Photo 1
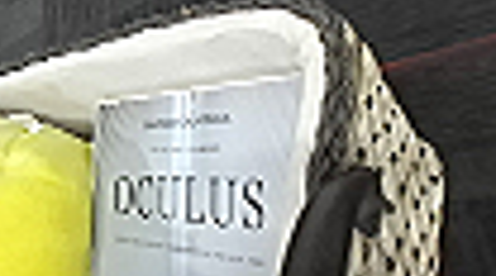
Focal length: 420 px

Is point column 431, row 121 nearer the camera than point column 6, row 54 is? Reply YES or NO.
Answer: YES.
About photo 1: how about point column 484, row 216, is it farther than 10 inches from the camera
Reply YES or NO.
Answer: YES.
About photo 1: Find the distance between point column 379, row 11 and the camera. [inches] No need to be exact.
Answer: 32 inches.
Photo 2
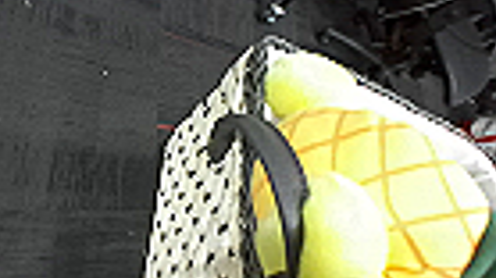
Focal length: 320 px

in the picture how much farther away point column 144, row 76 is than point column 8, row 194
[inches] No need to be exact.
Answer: 11 inches.
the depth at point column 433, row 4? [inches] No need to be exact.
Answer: 45 inches.
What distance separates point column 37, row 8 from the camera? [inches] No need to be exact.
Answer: 33 inches.
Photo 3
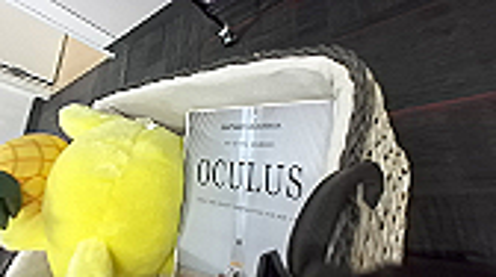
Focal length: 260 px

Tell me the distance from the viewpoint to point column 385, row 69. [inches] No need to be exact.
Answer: 33 inches.
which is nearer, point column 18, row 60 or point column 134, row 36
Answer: Point column 134, row 36.
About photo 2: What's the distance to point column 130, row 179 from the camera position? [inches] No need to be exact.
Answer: 34 inches.
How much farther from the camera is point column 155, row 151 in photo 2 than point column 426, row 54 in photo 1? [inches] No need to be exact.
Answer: 7 inches.
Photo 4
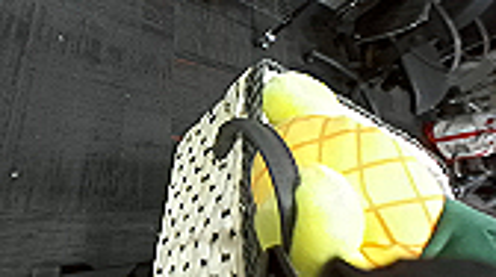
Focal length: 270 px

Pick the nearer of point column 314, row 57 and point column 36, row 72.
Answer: Point column 36, row 72.
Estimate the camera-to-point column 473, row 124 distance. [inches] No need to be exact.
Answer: 78 inches.
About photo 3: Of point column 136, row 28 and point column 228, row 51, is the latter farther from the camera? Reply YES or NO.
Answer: NO.
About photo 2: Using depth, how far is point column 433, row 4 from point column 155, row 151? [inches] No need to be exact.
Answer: 42 inches.
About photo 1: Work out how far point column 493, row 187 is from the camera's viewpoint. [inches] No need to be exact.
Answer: 27 inches.
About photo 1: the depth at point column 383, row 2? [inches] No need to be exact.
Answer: 32 inches.
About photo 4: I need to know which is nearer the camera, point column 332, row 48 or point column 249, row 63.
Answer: Point column 249, row 63.
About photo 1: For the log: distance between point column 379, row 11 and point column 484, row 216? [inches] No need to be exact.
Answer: 16 inches.
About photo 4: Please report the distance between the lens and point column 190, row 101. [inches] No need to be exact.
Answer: 40 inches.
